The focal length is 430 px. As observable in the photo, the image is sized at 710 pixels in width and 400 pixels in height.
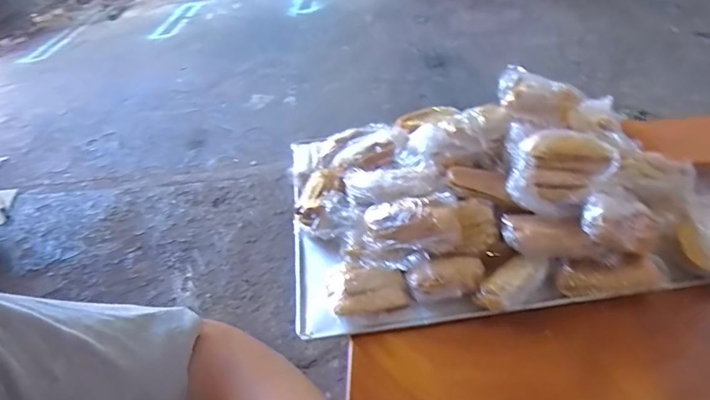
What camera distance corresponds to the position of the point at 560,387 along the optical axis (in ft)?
1.173

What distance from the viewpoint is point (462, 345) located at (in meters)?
0.396

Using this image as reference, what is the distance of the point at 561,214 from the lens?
15.93 inches

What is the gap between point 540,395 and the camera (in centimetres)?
35.5

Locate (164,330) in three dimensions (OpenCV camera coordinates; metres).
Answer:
(-0.129, 0.088, 0.293)

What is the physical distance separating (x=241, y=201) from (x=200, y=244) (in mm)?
238

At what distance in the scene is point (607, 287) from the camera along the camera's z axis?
0.413 metres

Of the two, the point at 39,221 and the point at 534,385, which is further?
the point at 39,221

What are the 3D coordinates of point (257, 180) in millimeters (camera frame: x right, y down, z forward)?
(-397, -80, 1753)

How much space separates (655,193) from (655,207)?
1.5 cm

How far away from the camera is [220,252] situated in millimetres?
1478

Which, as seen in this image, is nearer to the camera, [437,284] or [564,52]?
[437,284]

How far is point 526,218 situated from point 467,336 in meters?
0.127

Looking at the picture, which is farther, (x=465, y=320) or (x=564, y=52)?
(x=564, y=52)

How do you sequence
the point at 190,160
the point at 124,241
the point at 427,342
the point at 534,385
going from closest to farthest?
the point at 534,385 < the point at 427,342 < the point at 124,241 < the point at 190,160

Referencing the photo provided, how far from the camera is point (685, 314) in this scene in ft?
1.306

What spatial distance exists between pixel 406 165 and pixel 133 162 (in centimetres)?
206.5

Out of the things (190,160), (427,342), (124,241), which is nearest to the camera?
(427,342)

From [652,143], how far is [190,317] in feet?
1.913

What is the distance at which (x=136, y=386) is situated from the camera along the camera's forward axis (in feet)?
0.851

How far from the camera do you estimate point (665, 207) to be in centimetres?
45.0

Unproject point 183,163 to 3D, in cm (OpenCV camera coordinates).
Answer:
(-83.0, -17.5, 210.0)

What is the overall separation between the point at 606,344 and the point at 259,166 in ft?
5.486
